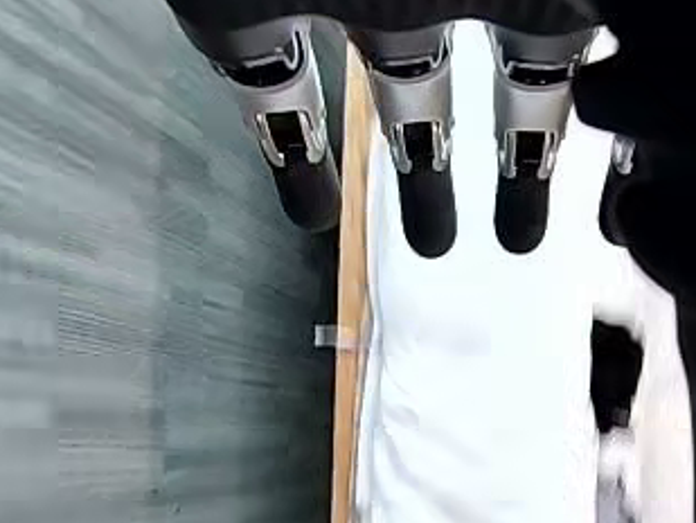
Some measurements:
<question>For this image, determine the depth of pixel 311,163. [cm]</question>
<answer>16.6</answer>
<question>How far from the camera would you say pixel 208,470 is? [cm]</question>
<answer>103.5</answer>
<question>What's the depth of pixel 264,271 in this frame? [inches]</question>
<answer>46.5</answer>
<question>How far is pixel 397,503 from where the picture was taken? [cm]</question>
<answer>76.7</answer>
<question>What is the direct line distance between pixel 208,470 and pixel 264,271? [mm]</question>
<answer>320</answer>
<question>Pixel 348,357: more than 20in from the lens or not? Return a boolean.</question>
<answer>true</answer>
